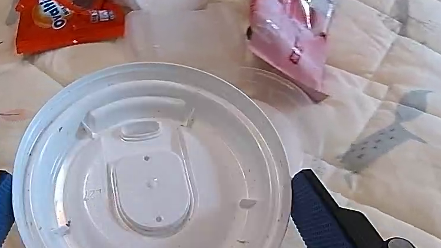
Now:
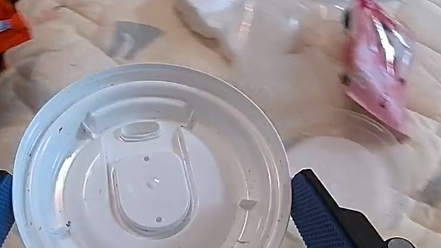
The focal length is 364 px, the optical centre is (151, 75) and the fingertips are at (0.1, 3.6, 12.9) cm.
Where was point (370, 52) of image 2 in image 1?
[280, 4]
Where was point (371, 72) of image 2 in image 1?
[279, 25]
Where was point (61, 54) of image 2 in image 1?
out of view
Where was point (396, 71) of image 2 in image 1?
[315, 25]
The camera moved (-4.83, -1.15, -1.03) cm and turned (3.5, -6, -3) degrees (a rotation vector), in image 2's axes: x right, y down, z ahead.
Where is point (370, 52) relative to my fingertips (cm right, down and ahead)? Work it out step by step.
Match in image 1: (280, 4)
Lens distortion: too large to triangulate
Estimated depth ≈ 22.6 cm
Right of the camera ≈ 15.7 cm
Down from the camera ≈ -1.6 cm
Offset = (right, down, depth) − fingertips = (15.7, -1.6, 22.6) − (0.1, 3.6, 12.9) = (15.6, -5.2, 9.7) cm
Is that point where the fingertips would close? no
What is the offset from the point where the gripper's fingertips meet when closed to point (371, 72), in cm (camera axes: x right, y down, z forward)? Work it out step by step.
Match in image 1: (279, 25)
Lens distortion: too large to triangulate
Estimated depth ≈ 21.4 cm
Right of the camera ≈ 14.9 cm
Down from the camera ≈ -0.2 cm
Offset = (right, down, depth) − fingertips = (14.9, -0.2, 21.4) − (0.1, 3.6, 12.9) = (14.8, -3.8, 8.5) cm
Is that point where the fingertips would close? no
